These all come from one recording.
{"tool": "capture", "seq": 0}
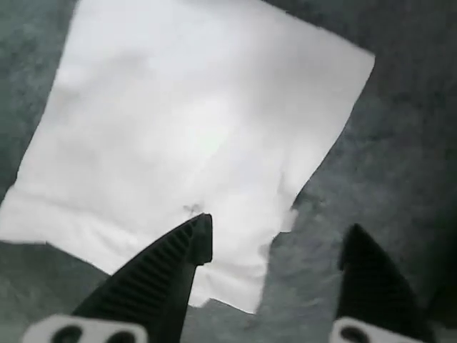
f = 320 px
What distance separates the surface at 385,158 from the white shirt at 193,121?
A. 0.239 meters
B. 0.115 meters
B
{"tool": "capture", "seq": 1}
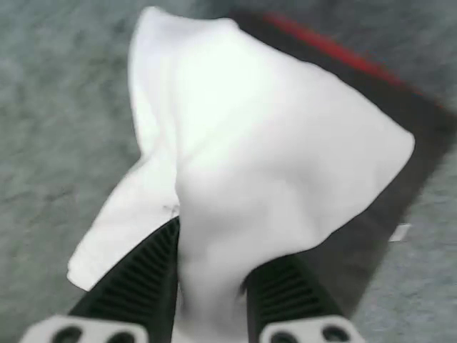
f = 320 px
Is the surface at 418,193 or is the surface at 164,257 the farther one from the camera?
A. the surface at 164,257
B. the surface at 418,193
B
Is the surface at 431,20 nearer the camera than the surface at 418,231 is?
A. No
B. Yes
B
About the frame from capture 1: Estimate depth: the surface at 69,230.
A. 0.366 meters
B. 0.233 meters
B
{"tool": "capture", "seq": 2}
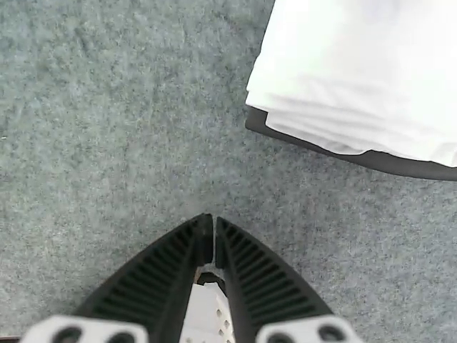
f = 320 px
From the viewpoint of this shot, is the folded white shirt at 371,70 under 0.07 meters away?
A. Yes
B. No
B
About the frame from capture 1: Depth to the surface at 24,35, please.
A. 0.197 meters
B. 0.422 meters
A
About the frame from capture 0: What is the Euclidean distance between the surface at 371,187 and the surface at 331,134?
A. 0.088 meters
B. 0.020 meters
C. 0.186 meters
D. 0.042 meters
D
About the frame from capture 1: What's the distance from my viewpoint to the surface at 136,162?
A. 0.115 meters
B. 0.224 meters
B
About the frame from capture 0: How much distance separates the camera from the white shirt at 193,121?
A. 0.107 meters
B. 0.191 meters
B
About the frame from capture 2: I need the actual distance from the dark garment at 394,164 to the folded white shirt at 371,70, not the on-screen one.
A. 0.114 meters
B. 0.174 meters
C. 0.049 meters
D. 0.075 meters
D
